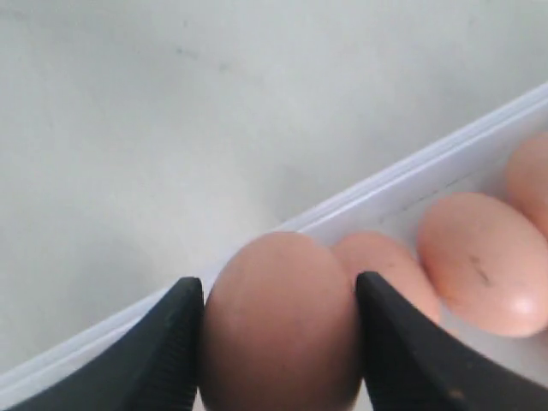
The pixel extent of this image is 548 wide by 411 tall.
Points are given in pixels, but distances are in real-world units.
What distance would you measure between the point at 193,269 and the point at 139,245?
3.1 cm

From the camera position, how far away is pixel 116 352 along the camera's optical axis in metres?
0.080

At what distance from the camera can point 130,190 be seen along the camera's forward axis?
0.220 metres

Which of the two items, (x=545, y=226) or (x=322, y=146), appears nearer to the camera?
(x=545, y=226)

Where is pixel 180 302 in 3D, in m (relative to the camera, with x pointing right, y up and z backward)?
(-0.022, -0.027, -0.099)

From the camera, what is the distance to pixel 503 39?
0.205m

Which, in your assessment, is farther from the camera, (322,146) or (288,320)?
(322,146)

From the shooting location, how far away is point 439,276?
0.149 m

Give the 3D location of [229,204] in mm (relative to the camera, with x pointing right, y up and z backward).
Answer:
(-21, -8, -210)

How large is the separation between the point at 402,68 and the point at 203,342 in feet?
0.544

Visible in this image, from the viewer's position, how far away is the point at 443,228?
15.0cm

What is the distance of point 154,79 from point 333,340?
0.605 ft

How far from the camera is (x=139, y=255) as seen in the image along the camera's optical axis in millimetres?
211

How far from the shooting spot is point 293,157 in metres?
0.210

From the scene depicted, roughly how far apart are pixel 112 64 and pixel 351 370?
0.210 meters

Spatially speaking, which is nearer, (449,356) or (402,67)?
(449,356)

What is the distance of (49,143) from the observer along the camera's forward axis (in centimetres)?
23.4

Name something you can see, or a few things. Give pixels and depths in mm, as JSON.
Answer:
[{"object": "held egg", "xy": [278, 326], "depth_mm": 94}]
